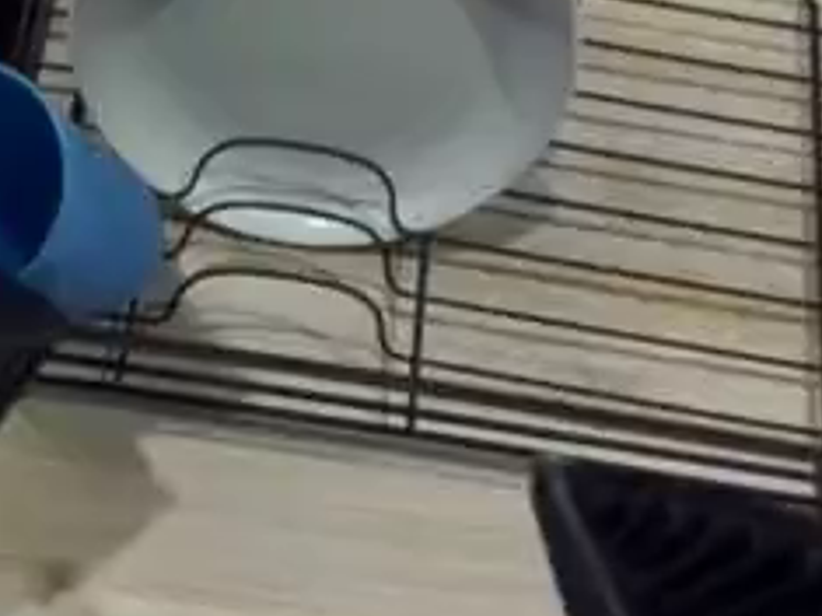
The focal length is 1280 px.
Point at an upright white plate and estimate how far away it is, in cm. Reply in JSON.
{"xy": [316, 8], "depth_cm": 44.1}
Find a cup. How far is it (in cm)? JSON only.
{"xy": [26, 180], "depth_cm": 43.2}
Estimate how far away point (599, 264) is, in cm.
51.4
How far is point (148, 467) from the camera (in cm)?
47.2
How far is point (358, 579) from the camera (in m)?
0.46
